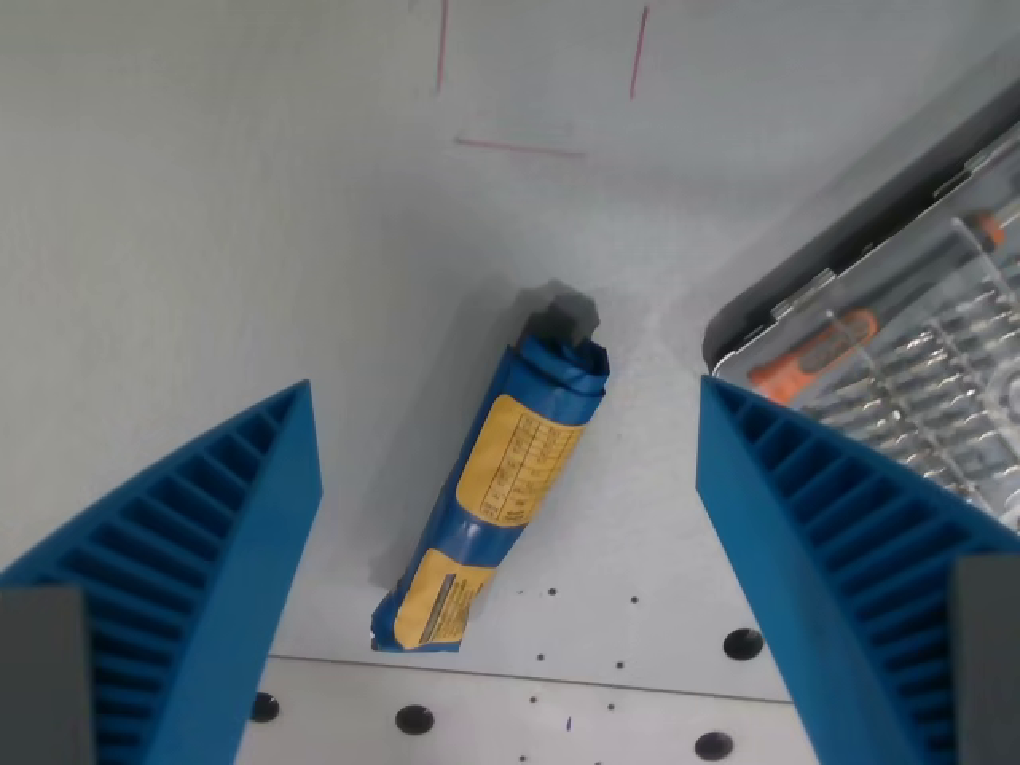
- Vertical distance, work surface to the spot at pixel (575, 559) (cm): 0
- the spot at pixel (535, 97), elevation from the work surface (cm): 0
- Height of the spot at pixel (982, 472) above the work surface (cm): 2
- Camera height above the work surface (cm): 33
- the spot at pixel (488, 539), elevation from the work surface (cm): 3
